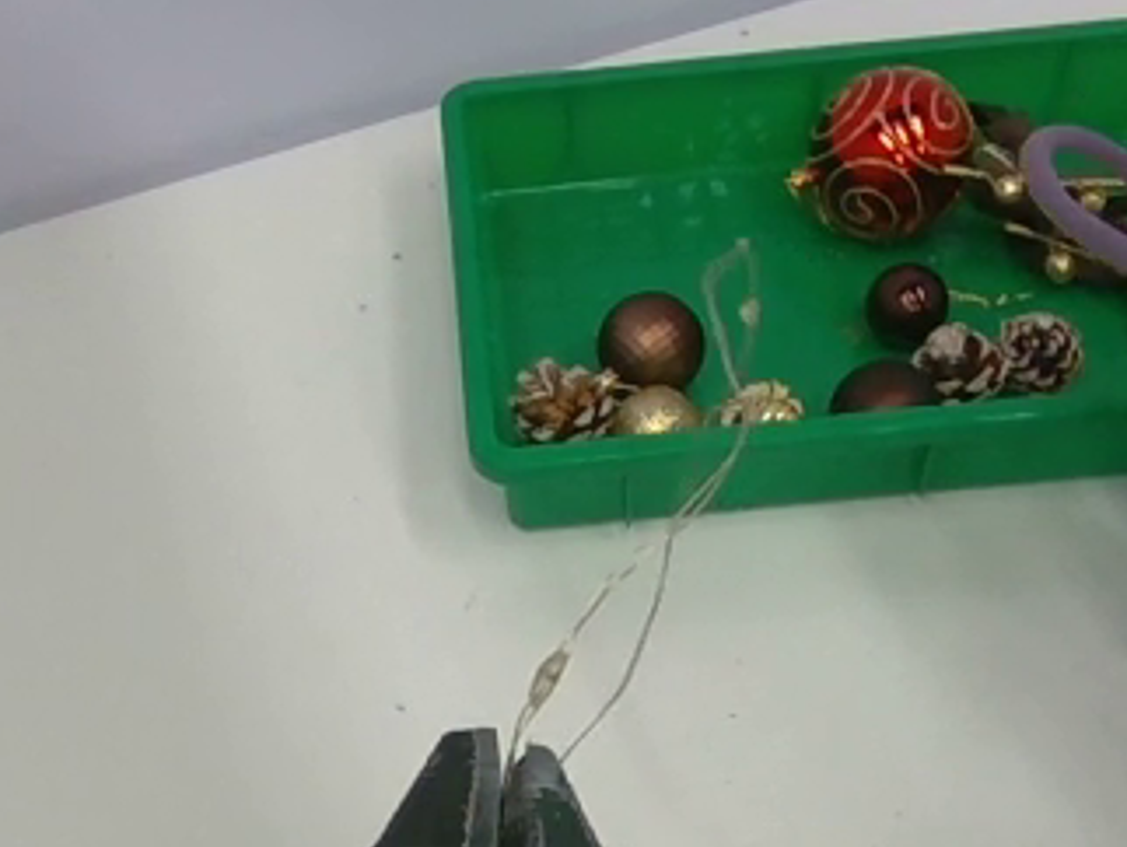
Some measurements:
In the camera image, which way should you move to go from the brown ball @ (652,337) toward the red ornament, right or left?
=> right
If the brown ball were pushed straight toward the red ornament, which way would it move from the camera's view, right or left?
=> right
